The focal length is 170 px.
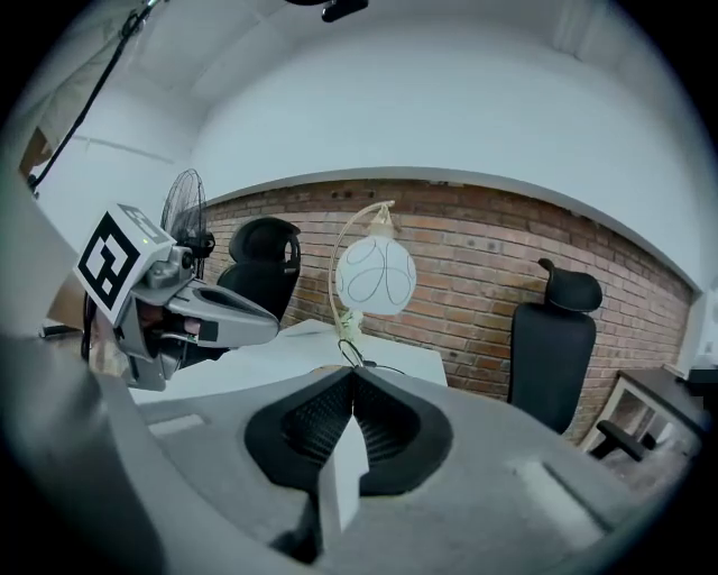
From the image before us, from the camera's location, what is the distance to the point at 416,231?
688mm

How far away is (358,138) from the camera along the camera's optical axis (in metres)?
0.604

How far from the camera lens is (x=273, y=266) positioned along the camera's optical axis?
518mm

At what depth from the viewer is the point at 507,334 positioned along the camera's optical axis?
57.3 centimetres

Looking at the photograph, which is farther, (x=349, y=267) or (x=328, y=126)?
(x=328, y=126)

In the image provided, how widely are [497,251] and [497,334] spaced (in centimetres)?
34.8

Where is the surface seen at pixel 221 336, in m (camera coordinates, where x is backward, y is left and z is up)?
(-0.117, 0.114, -0.044)

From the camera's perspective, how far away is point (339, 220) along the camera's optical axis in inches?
31.74

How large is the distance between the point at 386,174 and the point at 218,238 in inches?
57.11

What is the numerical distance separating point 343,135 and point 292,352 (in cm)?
90.6

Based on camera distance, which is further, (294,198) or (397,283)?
(294,198)

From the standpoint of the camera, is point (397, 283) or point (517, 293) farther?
point (517, 293)

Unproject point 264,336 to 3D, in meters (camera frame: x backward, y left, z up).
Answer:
(-0.146, 0.090, -0.050)

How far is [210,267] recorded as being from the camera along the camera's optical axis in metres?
1.269

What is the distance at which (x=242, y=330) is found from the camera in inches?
5.11

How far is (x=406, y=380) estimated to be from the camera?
0.089 m

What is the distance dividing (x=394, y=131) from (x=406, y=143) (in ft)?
0.273

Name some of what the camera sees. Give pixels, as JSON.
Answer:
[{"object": "case", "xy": [342, 477]}]
